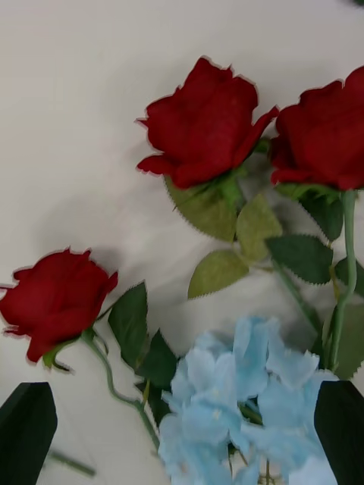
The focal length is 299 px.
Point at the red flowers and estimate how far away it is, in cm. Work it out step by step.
Location: (201, 126)
Edges: (154, 173), (248, 81)
Size in pixels = √((248 - 154)² + (173 - 81)²) = 132 px
Actual size ≈ 7.4 cm
Distance from the camera = focal length × actual size / size in pixels = 299 × 7.4 / 132 = 16.8 cm
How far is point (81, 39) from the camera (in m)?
0.220
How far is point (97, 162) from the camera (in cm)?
23.7
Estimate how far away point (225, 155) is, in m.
0.174
